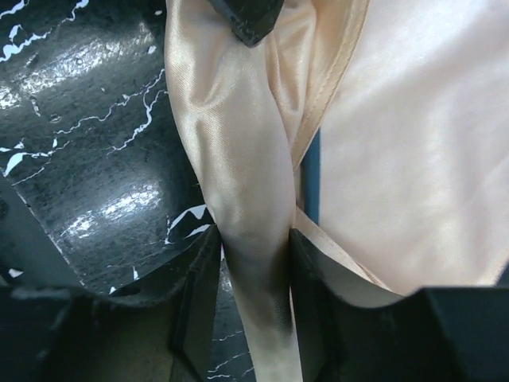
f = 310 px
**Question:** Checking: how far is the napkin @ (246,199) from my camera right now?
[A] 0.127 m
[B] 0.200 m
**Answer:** A

